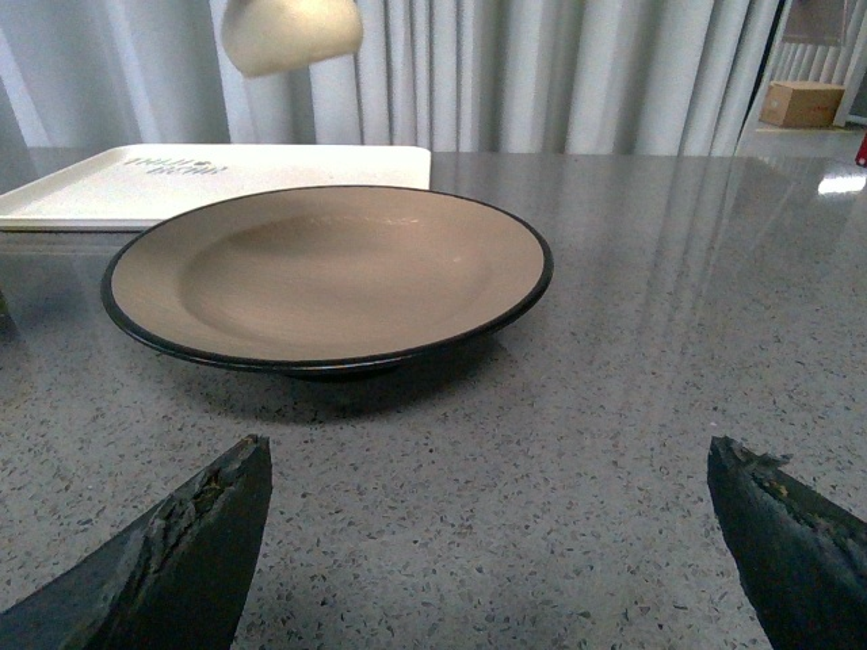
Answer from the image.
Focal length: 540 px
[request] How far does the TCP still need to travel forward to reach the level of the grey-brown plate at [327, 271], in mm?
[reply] About 223 millimetres, forward only.
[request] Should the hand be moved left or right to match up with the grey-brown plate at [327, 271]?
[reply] It's left for the grey-brown plate at [327, 271].
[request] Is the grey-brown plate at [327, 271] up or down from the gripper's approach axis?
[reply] It's down.
